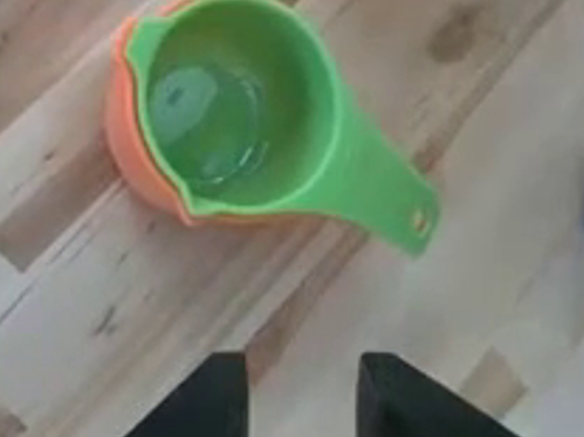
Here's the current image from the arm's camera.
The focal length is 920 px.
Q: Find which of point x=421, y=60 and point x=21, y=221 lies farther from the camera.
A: point x=421, y=60
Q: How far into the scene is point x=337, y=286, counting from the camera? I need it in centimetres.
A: 40.9
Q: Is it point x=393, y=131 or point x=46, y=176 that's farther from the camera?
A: point x=393, y=131
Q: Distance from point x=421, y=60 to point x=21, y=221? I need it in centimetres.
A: 20.1
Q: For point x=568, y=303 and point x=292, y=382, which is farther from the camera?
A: point x=568, y=303
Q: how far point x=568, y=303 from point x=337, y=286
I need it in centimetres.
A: 13.2
